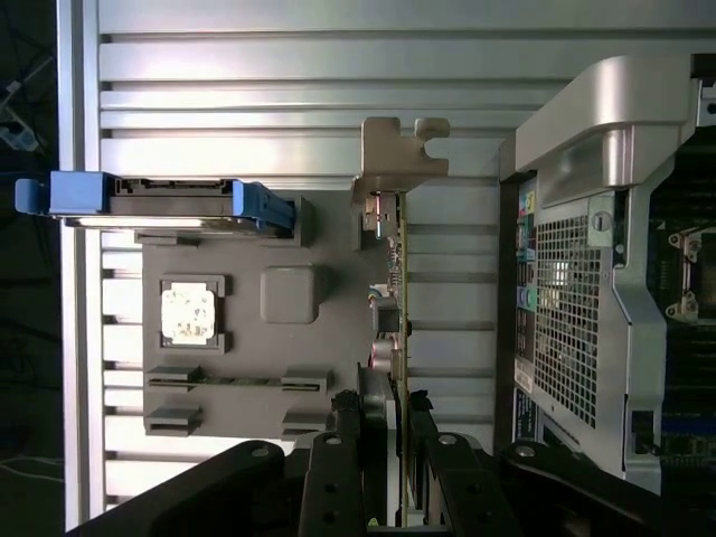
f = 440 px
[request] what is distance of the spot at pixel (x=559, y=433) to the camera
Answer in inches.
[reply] 10.9 in
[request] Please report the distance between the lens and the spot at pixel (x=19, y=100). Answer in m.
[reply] 1.244 m
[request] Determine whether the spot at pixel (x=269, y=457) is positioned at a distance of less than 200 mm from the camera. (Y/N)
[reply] Y
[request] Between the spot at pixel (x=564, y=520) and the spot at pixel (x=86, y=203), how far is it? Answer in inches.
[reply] 9.0 in
